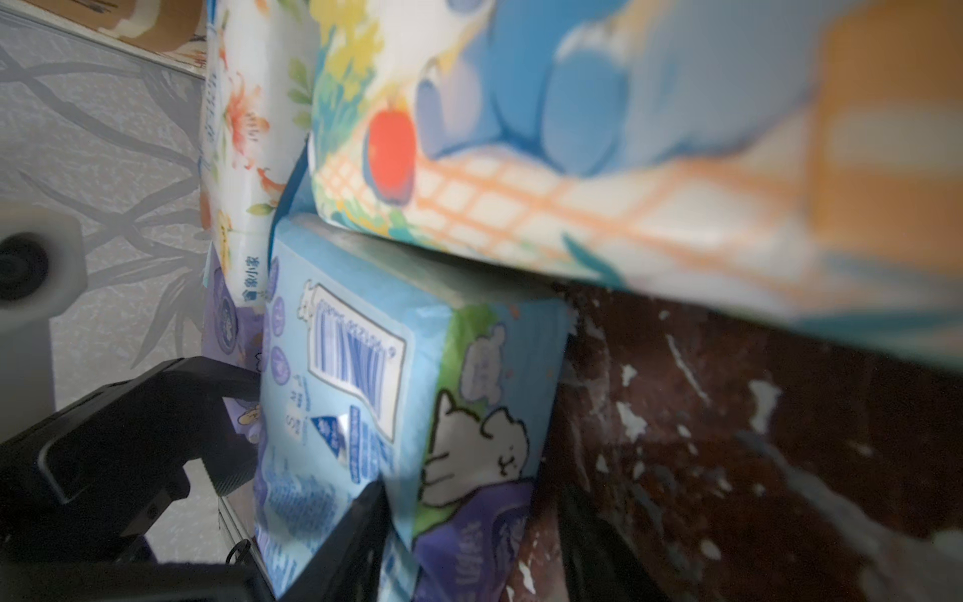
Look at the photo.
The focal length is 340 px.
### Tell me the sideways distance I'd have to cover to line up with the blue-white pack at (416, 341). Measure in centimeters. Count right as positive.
-1.1

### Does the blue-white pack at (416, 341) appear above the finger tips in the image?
yes

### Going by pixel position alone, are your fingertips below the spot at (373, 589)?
no

